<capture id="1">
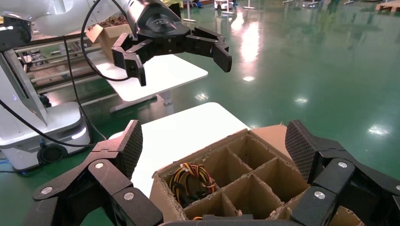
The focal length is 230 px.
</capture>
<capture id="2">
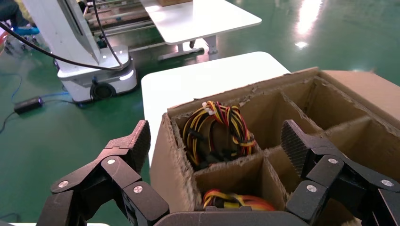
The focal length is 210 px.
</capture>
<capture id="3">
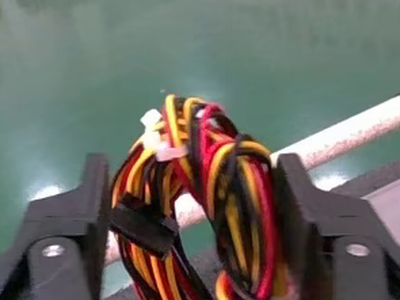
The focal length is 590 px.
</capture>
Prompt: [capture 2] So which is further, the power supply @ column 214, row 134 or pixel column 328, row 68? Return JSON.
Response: {"answer": "pixel column 328, row 68"}

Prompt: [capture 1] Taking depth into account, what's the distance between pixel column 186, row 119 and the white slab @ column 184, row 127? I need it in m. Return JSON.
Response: {"answer_m": 0.06}

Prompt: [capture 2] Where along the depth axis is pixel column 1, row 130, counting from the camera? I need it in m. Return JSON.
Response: {"answer_m": 1.72}

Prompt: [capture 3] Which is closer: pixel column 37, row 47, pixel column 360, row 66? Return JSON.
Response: {"answer": "pixel column 360, row 66"}

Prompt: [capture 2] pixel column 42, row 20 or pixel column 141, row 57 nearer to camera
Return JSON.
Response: {"answer": "pixel column 42, row 20"}

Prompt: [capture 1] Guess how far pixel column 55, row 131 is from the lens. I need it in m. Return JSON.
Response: {"answer_m": 1.74}

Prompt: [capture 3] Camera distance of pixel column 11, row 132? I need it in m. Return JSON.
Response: {"answer_m": 3.11}

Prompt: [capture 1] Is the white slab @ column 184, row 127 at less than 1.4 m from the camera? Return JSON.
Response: {"answer": true}

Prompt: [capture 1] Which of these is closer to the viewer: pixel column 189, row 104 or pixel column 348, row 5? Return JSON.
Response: {"answer": "pixel column 189, row 104"}

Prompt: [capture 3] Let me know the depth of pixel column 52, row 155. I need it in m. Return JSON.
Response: {"answer_m": 2.82}

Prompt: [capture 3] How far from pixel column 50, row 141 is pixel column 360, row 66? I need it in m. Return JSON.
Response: {"answer_m": 1.62}

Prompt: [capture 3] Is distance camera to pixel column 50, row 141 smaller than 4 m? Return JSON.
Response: {"answer": true}

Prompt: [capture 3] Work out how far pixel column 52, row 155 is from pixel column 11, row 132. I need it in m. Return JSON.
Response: {"answer_m": 0.43}

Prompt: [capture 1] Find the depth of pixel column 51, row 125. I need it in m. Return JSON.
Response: {"answer_m": 1.78}

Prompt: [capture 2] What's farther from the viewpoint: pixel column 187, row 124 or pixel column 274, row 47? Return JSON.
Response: {"answer": "pixel column 274, row 47"}

